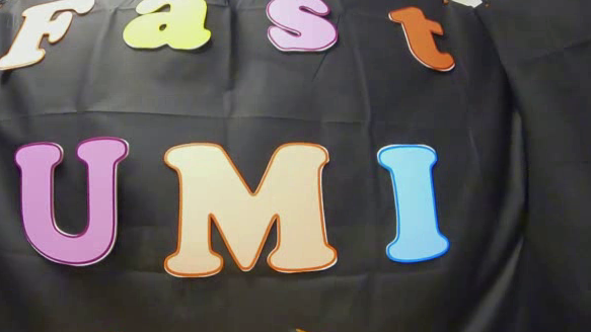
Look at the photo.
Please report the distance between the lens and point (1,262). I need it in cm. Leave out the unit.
51.3
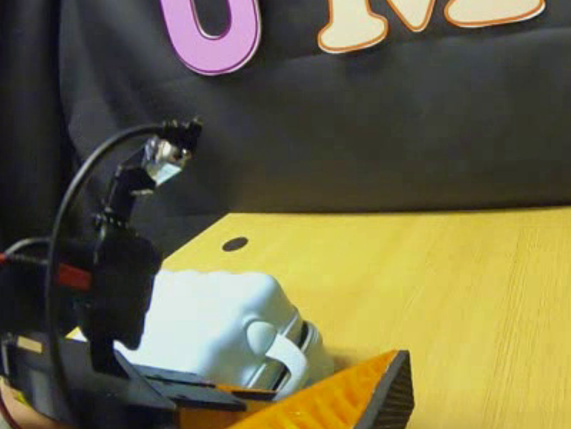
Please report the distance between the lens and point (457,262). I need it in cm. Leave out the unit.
64.5
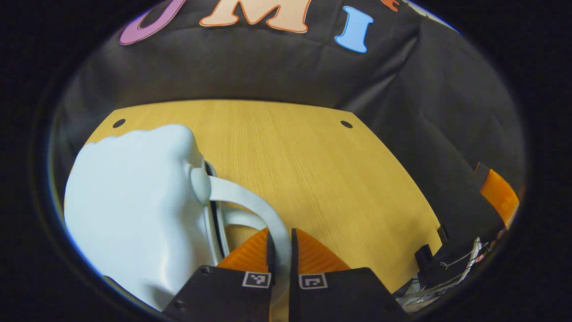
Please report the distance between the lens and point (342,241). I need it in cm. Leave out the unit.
22.9
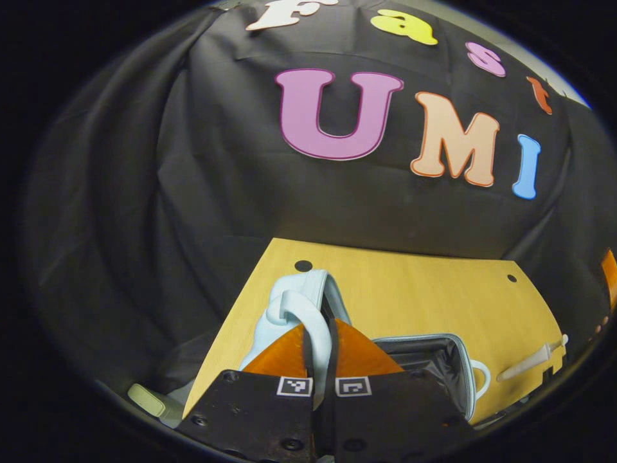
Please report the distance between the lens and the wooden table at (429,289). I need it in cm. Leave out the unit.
49.6
